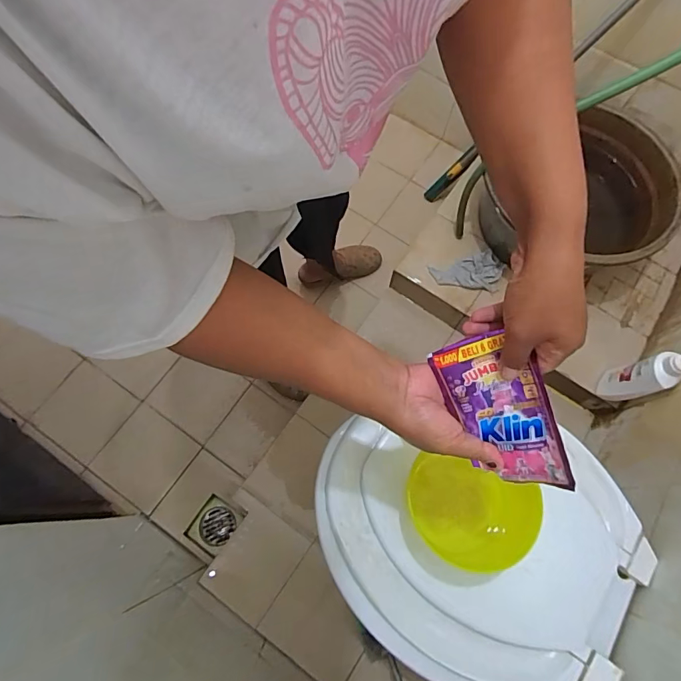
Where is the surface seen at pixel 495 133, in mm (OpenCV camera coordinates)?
(108, -144, 311)

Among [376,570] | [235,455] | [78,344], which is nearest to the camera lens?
[78,344]

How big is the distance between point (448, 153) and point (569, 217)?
52.30 inches

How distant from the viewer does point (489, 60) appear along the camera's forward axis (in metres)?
0.295

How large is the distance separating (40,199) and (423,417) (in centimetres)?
31.5

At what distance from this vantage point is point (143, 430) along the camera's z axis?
1120mm

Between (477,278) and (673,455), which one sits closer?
(673,455)

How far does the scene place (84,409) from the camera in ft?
3.758

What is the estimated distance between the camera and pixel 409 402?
0.388 m

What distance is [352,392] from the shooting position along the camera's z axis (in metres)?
0.373

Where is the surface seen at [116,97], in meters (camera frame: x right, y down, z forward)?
(-0.073, -0.079, 0.145)

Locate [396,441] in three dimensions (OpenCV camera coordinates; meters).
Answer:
(0.082, 0.148, 0.654)

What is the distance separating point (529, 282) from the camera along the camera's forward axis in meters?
0.319

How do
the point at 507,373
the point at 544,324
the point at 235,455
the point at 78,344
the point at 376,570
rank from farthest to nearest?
the point at 235,455 > the point at 376,570 > the point at 507,373 > the point at 544,324 > the point at 78,344

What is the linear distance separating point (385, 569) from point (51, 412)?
94.4 cm

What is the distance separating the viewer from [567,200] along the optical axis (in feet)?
0.993

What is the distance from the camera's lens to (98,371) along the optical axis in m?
1.192

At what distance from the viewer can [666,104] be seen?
1.032m

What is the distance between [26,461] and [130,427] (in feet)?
0.730

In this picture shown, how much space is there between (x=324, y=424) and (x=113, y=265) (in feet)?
2.797

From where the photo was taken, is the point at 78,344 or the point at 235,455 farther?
the point at 235,455

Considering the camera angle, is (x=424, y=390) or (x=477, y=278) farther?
(x=477, y=278)

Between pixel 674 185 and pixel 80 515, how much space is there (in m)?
1.499
